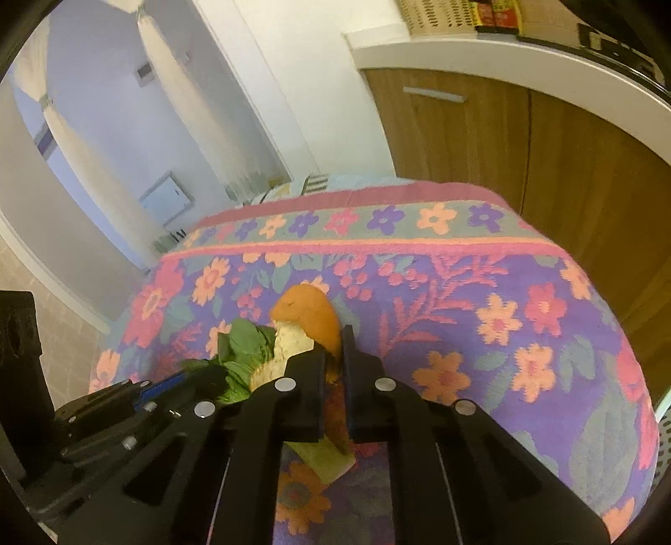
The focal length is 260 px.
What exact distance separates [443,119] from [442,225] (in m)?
0.306

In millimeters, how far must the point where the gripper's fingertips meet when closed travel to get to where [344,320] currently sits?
26

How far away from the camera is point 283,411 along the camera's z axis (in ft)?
0.228

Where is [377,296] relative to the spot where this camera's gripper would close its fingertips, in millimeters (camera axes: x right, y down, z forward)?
(25, -22, 25)

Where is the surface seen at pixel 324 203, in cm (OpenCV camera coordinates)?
(-0.9, -6.3, 23.4)

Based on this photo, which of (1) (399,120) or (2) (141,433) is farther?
(1) (399,120)

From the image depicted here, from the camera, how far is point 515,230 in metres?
0.140

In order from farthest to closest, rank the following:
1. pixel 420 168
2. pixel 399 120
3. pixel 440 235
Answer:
pixel 420 168, pixel 399 120, pixel 440 235

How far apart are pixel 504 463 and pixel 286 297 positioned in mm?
119

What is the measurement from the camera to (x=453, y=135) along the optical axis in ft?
1.164

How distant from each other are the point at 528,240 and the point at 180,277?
33.6cm

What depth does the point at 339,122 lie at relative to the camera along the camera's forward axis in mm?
510

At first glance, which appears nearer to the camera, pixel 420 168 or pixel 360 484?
pixel 360 484

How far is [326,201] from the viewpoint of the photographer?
0.772 ft

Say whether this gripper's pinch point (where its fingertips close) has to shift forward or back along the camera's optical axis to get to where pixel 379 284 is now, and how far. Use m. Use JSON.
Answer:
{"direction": "forward", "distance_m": 0.030}

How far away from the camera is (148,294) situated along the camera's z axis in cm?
28.5

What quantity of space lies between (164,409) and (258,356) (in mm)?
63

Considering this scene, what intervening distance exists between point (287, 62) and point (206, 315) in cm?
48.6

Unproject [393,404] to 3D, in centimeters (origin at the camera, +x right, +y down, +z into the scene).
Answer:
(1.8, 4.0, 7.0)

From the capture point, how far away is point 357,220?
0.665ft

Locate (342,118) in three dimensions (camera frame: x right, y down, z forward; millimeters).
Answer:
(19, -346, 506)

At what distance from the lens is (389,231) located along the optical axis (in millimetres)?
182

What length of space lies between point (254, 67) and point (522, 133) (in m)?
0.467

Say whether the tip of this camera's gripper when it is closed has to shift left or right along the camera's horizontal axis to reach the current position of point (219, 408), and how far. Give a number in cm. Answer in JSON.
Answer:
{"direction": "left", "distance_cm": 3.5}

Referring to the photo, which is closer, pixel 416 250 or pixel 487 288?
pixel 487 288

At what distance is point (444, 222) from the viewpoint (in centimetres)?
16.7

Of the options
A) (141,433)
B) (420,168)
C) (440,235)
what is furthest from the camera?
(420,168)
